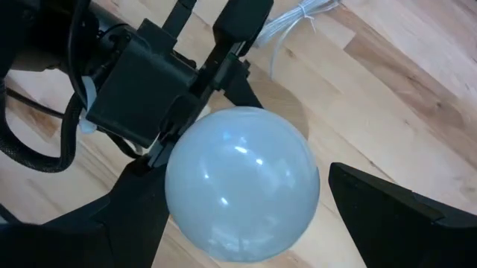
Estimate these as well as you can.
I'm wondering whether the bulb is less wide than 120mm.
A: Yes B: No
Answer: A
Find the depth of the bulb.
A: 86mm B: 58mm
Answer: A
